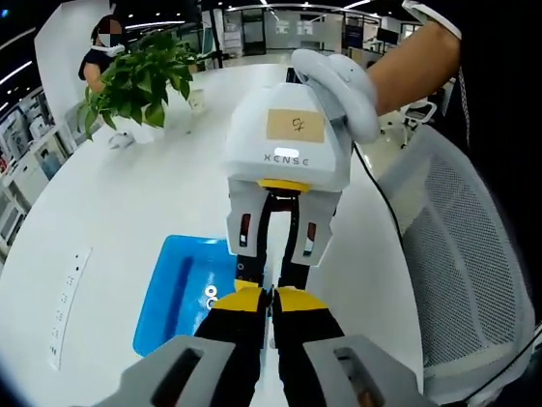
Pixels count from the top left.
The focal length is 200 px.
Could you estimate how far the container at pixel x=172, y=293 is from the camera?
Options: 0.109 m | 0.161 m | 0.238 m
0.238 m
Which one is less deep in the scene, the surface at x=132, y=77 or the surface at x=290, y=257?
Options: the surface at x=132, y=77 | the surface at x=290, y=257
the surface at x=290, y=257
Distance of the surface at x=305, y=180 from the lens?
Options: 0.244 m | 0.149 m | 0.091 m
0.091 m
